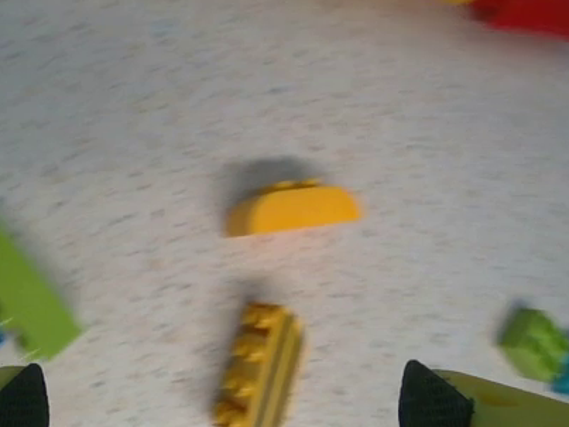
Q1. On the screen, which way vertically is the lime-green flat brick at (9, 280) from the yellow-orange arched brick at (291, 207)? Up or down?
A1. down

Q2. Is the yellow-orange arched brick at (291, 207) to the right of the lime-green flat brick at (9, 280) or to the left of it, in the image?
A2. right

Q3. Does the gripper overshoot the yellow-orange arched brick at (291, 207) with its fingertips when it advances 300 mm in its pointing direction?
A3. yes

